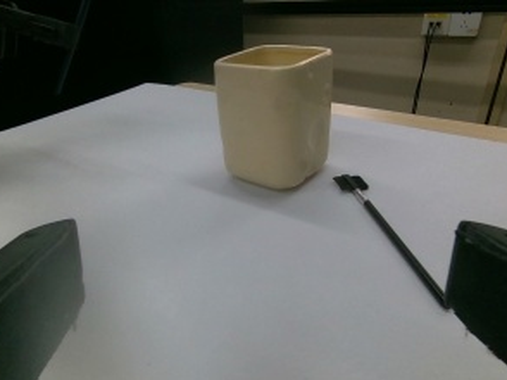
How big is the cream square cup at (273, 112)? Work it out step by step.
Actual span ~ 13.7 cm
Edge pixels: (273, 45), (273, 187)
Span in pixels = 187 - 45 = 142 px
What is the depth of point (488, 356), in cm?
18.9
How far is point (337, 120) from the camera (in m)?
0.481
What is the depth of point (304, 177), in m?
0.342
